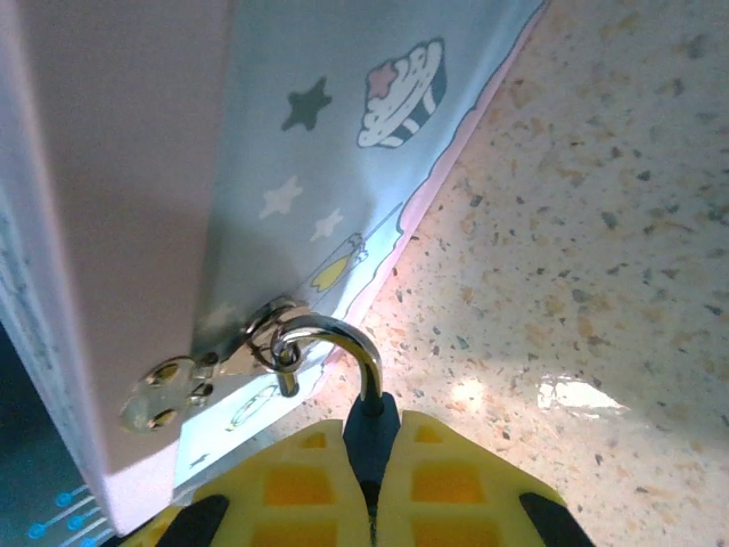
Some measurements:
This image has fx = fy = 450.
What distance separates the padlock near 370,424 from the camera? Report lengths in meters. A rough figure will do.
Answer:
About 0.09 meters from the camera.
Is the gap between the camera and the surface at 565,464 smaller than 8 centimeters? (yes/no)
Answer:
no
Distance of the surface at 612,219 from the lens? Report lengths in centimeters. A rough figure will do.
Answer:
Depth: 8 centimeters.
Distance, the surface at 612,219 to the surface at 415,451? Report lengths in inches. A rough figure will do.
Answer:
It's about 2 inches.
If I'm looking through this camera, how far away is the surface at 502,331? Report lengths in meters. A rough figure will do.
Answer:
Looks like 0.10 meters.
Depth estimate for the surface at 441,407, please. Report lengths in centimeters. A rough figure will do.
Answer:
Maybe 12 centimeters.
